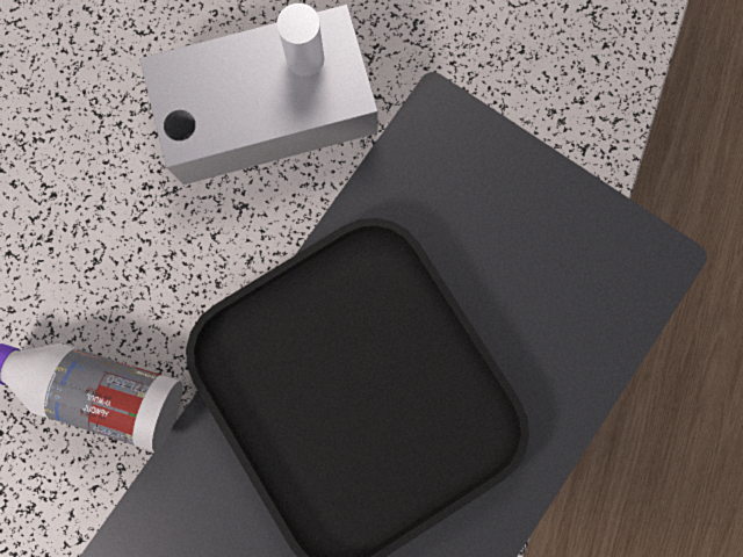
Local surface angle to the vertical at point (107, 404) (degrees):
87
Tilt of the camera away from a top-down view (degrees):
7
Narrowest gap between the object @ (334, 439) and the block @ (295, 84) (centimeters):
7.3
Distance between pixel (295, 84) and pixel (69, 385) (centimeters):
28.5
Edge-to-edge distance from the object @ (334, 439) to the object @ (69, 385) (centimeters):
0.8
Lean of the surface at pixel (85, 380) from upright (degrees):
68
